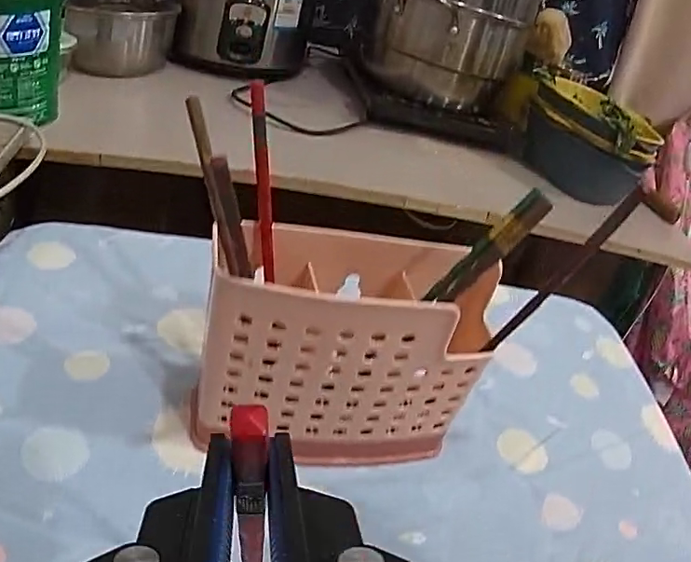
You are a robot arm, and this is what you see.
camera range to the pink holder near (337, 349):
322 mm
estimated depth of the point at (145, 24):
755 mm
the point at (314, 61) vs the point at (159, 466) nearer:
The point at (159, 466)
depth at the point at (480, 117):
893 mm
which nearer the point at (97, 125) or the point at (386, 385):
The point at (386, 385)
